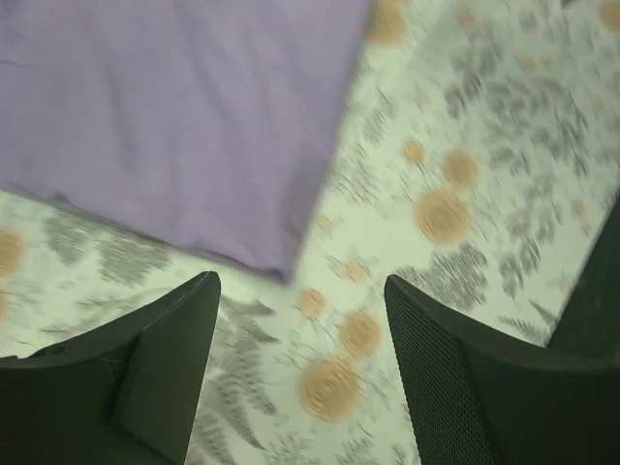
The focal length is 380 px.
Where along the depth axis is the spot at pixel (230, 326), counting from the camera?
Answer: 253mm
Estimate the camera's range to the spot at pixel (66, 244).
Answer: 257mm
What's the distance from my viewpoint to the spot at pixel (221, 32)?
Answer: 282mm
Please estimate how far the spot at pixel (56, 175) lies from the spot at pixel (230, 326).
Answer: 150mm
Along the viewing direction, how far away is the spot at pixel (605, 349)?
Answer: 267mm
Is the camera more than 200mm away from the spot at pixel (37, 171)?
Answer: yes
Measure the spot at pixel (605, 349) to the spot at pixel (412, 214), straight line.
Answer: 166mm
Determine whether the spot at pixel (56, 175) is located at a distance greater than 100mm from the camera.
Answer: yes
